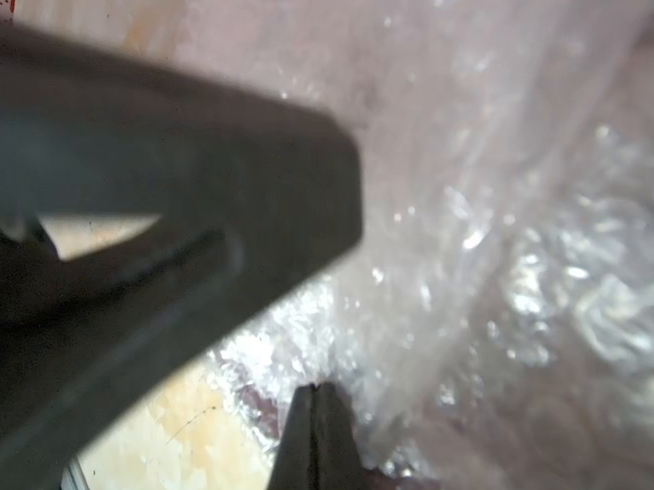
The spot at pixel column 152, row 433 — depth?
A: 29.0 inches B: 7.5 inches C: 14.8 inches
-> B
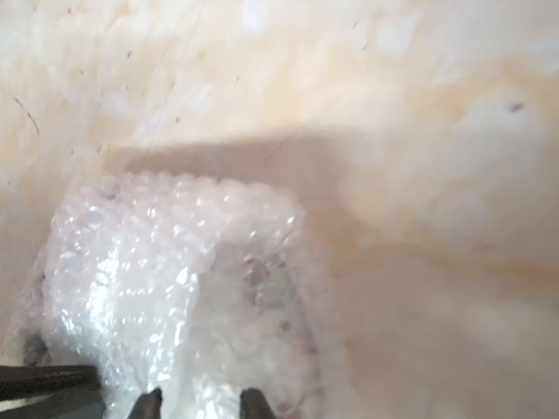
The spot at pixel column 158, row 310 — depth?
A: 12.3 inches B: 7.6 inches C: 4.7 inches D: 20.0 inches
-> C
